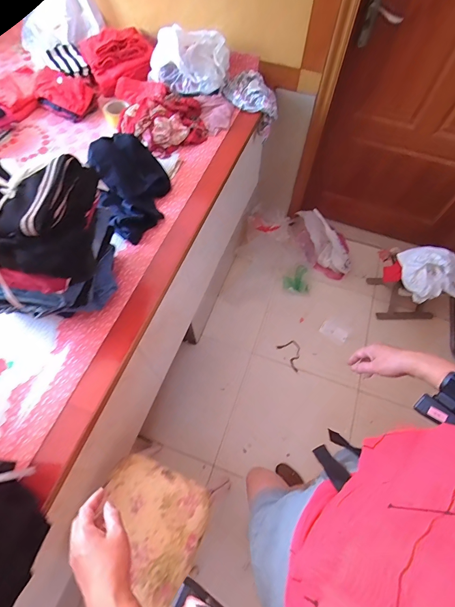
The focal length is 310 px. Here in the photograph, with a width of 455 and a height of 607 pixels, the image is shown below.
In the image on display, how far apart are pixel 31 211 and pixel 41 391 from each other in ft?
1.277

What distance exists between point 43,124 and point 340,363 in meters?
1.513

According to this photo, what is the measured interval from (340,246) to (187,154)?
0.896 meters

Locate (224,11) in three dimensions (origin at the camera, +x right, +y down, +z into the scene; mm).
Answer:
(-10, -1029, 1089)

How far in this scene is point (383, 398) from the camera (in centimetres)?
138.8

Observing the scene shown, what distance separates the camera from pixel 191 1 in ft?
3.501

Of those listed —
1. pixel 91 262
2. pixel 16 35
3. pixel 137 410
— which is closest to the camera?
pixel 91 262

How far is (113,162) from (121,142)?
65mm

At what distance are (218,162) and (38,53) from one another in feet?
3.048

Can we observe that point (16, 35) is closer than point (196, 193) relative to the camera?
No

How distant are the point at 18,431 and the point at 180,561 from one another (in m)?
0.468

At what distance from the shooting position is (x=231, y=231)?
1.355 metres

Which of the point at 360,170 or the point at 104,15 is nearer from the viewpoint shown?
the point at 104,15

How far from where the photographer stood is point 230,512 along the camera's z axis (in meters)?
1.177

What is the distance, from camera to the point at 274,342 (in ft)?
4.897

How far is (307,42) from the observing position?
3.356 feet

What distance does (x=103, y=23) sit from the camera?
45.92 inches

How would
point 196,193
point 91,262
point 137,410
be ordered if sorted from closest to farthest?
point 91,262 < point 196,193 < point 137,410

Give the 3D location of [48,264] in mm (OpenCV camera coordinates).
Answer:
(-307, -68, 539)

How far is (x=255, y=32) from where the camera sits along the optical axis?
1109 millimetres

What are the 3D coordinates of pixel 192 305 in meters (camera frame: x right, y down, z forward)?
(-0.130, 0.008, 1.172)

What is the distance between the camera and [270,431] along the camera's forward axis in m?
1.330

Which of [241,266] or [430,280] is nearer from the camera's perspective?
[430,280]
